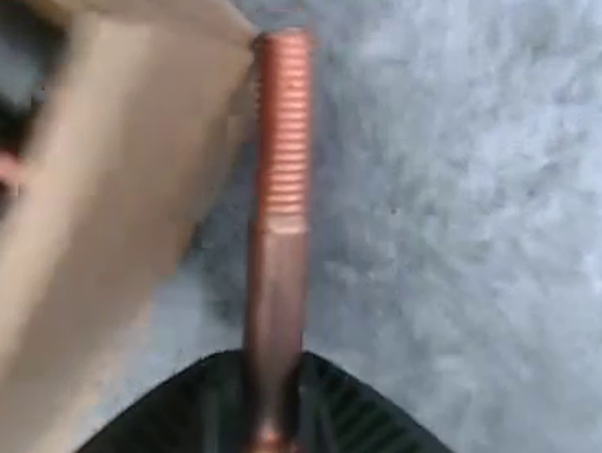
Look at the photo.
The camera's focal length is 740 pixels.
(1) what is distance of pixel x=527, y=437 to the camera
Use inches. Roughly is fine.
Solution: Roughly 5 inches from the viewpoint.
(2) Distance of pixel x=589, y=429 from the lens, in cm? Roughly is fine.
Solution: Roughly 13 centimeters from the viewpoint.
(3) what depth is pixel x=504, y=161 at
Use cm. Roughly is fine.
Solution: About 12 centimeters from the camera.
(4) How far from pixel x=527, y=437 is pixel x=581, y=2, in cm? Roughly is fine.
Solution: 7 centimeters
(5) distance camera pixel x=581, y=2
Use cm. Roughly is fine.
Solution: I'd estimate 11 centimeters.
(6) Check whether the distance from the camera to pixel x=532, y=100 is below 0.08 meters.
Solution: Nope.
